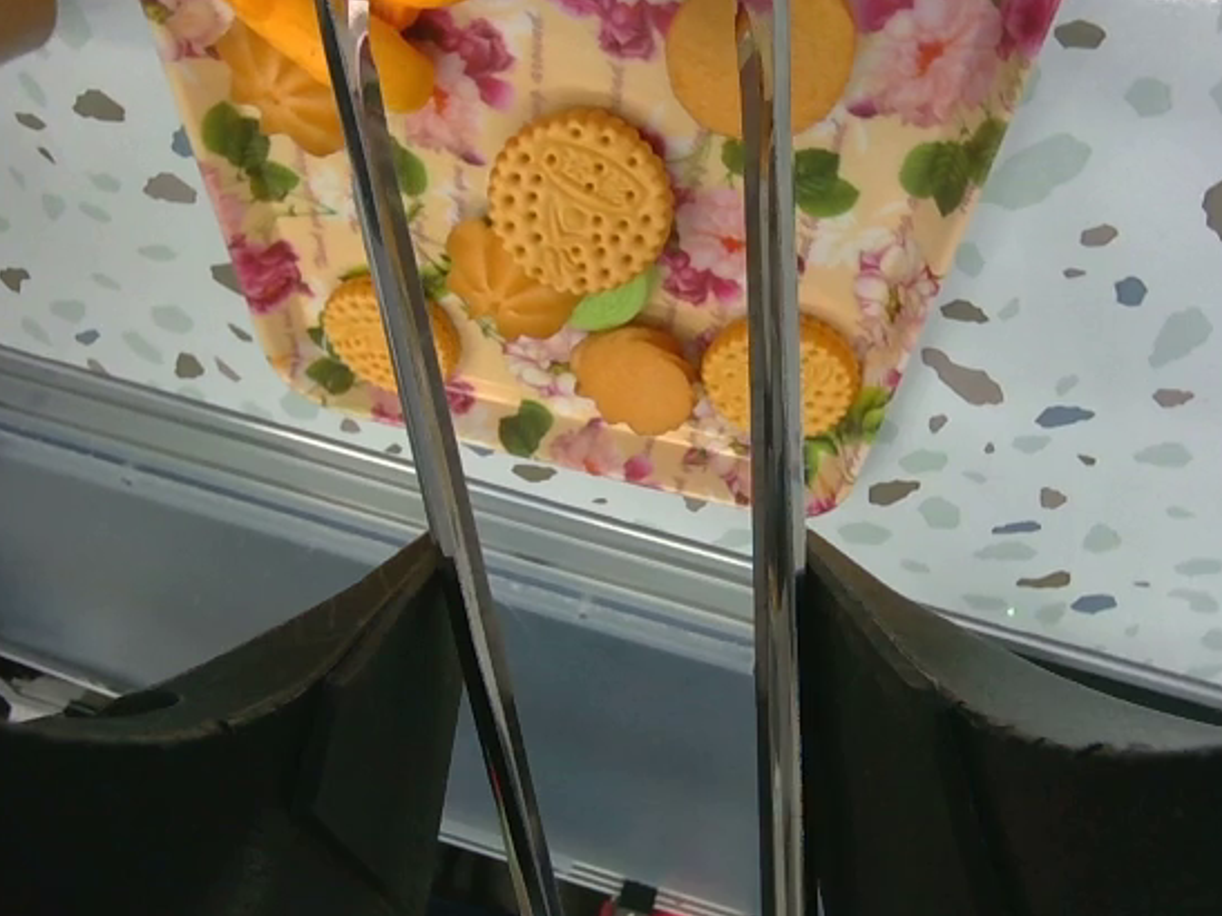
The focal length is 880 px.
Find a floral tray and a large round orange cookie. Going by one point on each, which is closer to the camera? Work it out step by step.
Floral tray: at (952, 10), depth ≈ 18.8 cm
Large round orange cookie: at (579, 188), depth ≈ 22.5 cm
Depths: 18.8 < 22.5
Closer: floral tray
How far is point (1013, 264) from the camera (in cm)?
23.5
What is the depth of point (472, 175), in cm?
25.1
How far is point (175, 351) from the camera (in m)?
0.360
